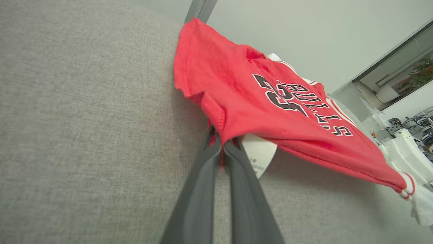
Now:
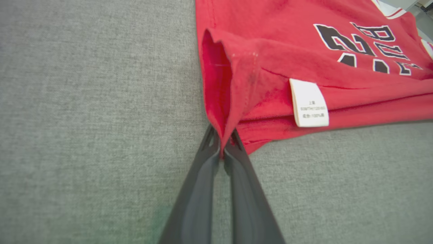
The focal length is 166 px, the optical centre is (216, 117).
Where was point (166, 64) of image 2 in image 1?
[132, 205]
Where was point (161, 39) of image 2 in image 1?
[130, 169]
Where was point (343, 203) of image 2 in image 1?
out of view
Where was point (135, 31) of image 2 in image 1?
[101, 160]
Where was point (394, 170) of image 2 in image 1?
out of view
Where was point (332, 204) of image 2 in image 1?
out of view
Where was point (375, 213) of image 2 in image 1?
out of view
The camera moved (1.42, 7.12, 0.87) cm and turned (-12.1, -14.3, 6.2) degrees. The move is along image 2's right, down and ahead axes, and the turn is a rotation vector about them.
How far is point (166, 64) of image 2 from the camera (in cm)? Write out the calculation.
Same point in image 1: (132, 205)
Lens distortion: small
With the camera's turn undone = (132, 205) rotated by (12.1, 14.3, -6.2) degrees = (190, 164)
Shift in y = 164 − 64 = 100 px
Pixels from centre = 164 − 117 = 47 px
Depth = (focal length × move down − pixels from centre × move ahead) / shift = (166 × 7.12 − 47 × 0.87) / 100 = (1181.92 − 40.89) / 100 = 1141.03 / 100 = 11.4 cm
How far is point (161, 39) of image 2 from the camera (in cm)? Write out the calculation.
Same point in image 1: (130, 169)
Lens distortion: small
With the camera's turn undone = (130, 169) rotated by (12.1, 14.3, -6.2) degrees = (183, 135)
Shift in y = 135 − 39 = 96 px
Pixels from centre = 135 − 117 = 18 px
Depth = (focal length × move down − pixels from centre × move ahead) / shift = (166 × 7.12 − 18 × 0.87) / 96 = (1181.92 − 15.66) / 96 = 1166.26 / 96 = 12.1 cm
